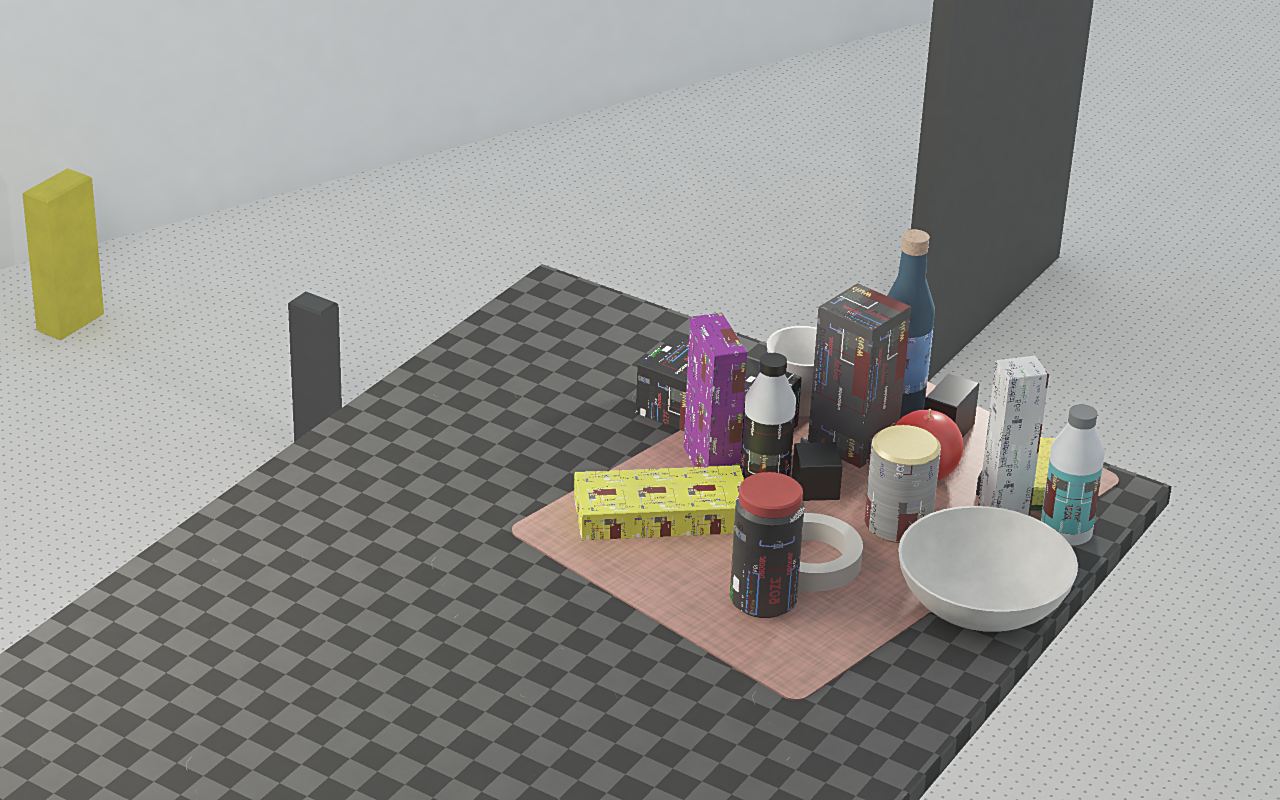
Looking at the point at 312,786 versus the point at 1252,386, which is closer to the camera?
the point at 312,786

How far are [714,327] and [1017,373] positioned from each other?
338mm

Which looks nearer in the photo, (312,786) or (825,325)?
(312,786)

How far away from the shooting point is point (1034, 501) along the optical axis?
2976 mm

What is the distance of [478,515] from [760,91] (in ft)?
9.768

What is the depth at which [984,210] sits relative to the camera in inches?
188.14

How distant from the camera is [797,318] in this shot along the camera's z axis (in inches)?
196.43

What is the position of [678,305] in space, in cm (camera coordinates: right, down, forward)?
(7.2, -17.6, 501.5)

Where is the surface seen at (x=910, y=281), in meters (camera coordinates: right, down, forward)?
(0.306, -0.134, 3.040)

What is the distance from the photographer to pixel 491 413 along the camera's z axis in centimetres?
311.8

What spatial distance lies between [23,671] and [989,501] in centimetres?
104.2

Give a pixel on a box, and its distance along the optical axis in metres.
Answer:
[657,502], 2.912 metres

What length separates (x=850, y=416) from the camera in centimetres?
301.8

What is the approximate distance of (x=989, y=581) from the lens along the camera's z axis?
286.3cm

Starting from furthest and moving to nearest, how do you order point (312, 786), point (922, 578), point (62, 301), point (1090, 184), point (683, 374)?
1. point (1090, 184)
2. point (62, 301)
3. point (683, 374)
4. point (922, 578)
5. point (312, 786)

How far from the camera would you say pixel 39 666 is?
2.701m

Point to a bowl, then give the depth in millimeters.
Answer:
(987,567), 2876 millimeters

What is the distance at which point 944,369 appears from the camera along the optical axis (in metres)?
4.855

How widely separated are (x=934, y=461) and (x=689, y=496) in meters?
0.268
